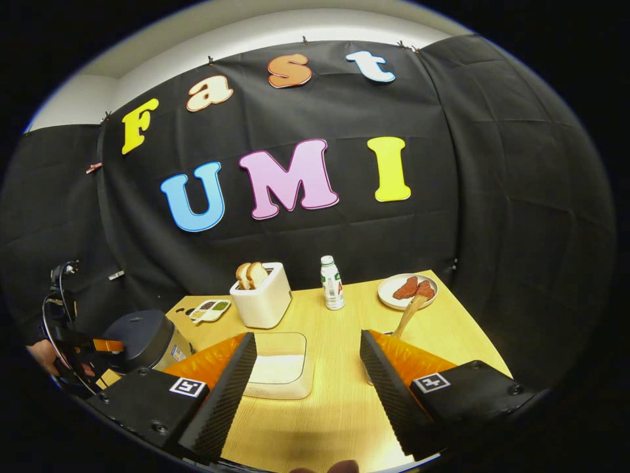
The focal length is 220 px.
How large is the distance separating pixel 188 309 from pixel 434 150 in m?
1.382

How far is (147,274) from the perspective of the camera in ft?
2.780

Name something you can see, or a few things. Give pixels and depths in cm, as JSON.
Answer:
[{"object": "wooden table", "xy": [337, 394], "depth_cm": 32.3}]

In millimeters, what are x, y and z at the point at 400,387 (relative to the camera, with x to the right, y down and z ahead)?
(40, 77, 65)

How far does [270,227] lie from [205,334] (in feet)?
1.803

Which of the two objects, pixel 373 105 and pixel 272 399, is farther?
pixel 373 105

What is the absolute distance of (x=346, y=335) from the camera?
52.4cm

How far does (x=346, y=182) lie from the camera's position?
829 mm

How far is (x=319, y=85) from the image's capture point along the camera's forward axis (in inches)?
28.29

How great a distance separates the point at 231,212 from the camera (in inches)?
33.70

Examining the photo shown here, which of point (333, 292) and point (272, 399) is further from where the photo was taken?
point (333, 292)

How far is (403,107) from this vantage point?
74.2 cm

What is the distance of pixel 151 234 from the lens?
2.685 ft

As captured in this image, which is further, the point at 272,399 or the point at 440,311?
the point at 440,311

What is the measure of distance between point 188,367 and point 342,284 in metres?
0.900

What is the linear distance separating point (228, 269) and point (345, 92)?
1.077 metres

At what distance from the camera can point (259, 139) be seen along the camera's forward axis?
2.554 ft

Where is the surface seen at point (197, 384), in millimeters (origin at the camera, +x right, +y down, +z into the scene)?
(-52, 75, 60)
